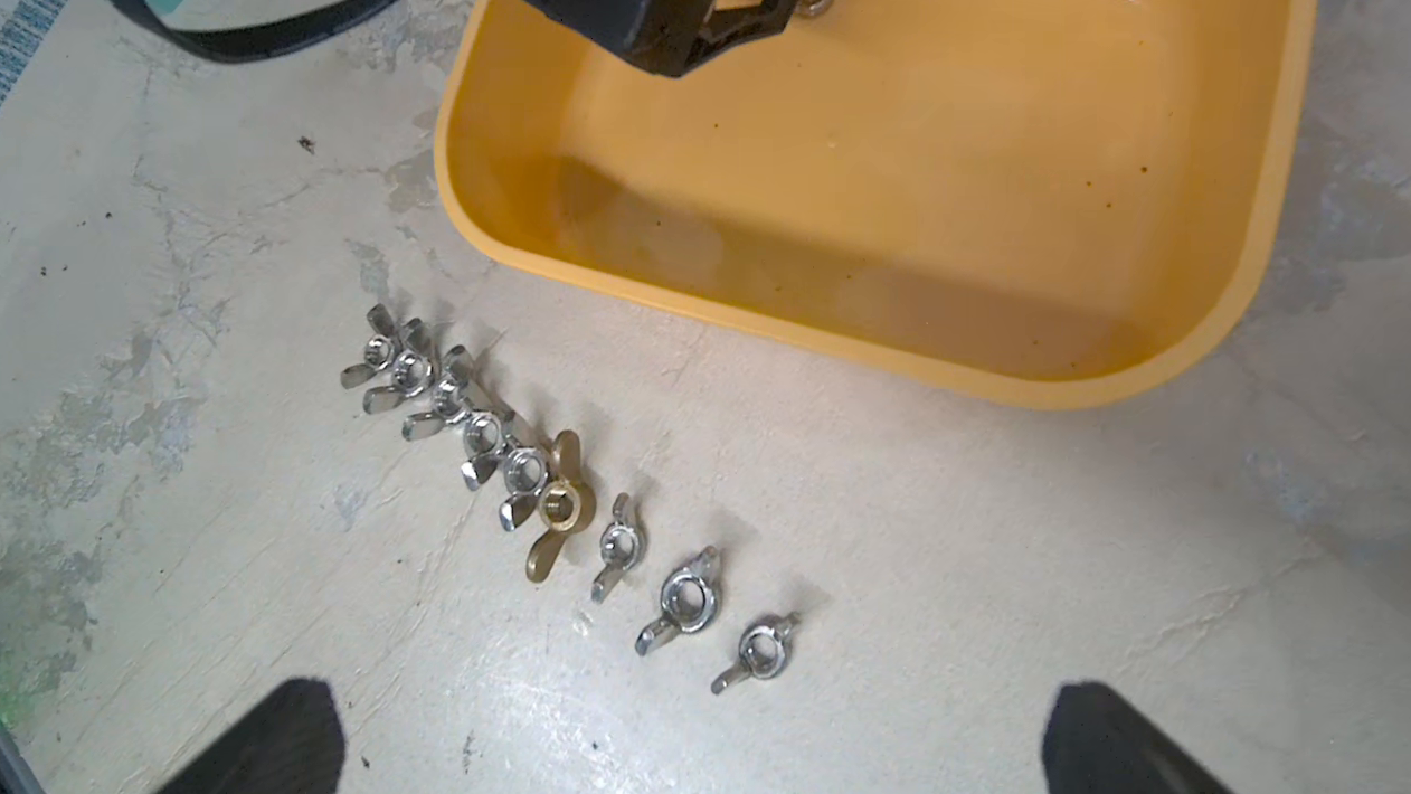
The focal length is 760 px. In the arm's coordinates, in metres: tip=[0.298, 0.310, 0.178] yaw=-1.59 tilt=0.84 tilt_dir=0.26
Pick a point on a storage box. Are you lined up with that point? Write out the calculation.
Storage box: pixel (1258, 240)
Where the gripper would land if it went straight down: (845, 641)
Offset right in the picture ~ 0.109 m
Offset up in the picture ~ 0.087 m
Picture right, in the arm's axes = (cos(yaw), sin(yaw)) = (cos(-1.59), sin(-1.59)) = (-0.019, -1.000)
Picture up, in the arm's axes = (-sin(yaw), cos(yaw)) = (1.000, -0.019)
Move = offset right * picture right + offset up * picture up = 0.109 * (-0.019, -1.000) + 0.087 * (1.000, -0.019) = (0.085, -0.111) m
New position = tip + move = (0.298, 0.310) + (0.085, -0.111) = (0.383, 0.199) m
Length of the move = sqrt(0.085**2 + (-0.111)**2) = 0.140 m
Lined up (within 0.02 m)? 0.140 >= 0.02, so no
